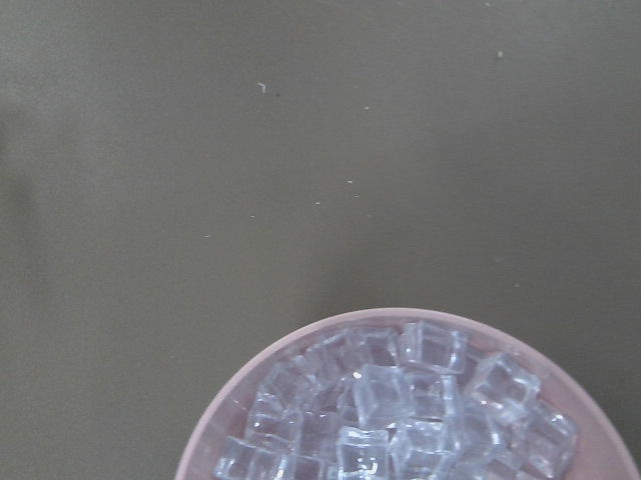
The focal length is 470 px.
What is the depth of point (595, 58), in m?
0.294
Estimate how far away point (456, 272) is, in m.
0.291
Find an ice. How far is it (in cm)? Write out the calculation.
Position in the image: (433, 347)
Edge pixels: (399, 338), (464, 356)
Apparent size = sqrt((464 - 399)^2 + (356 - 338)^2) = 67 px
Real size ≈ 3.1 cm
Distance from the camera = focal length * real size / apparent size = 470 * 3.1 / 67 = 21.7 cm
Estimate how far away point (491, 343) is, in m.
0.206
